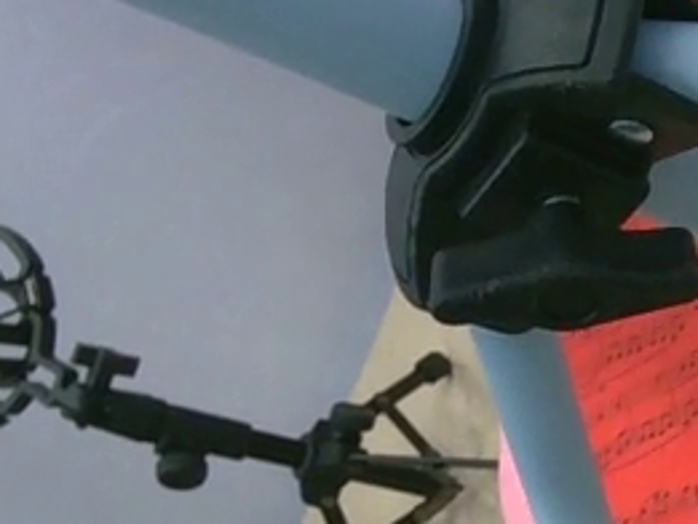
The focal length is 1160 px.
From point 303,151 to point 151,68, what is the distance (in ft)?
0.33

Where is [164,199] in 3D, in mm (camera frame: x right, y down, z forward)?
(-105, -36, 738)

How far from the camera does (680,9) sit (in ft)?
0.47

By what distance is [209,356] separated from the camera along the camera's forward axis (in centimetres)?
76.6

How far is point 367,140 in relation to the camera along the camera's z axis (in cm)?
76.1

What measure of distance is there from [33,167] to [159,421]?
240 mm

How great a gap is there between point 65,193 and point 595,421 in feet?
1.31

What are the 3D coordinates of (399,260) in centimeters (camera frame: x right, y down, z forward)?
(0.8, 0.0, 17.3)

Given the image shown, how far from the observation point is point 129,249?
2.426ft

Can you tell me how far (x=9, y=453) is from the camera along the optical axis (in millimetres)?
749

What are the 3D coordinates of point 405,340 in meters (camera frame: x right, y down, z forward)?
(0.037, 0.050, 0.738)

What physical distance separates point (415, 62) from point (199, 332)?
61.7cm

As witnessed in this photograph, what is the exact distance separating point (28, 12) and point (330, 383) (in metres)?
0.28

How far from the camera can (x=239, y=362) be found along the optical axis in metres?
0.77

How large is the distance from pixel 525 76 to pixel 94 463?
65.8cm

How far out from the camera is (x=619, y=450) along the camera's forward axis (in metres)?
0.41

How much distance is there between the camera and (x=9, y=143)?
2.327 ft

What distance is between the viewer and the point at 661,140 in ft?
0.49
